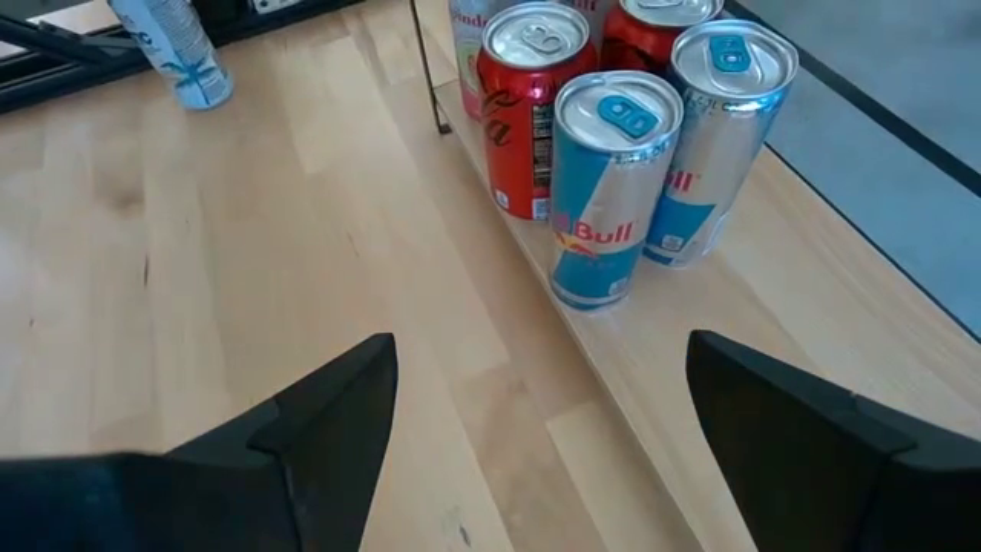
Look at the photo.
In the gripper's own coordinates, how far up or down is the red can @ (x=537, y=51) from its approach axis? Up 0.074 metres.
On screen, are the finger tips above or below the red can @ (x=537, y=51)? Below.
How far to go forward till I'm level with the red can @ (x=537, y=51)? 0.176 metres.
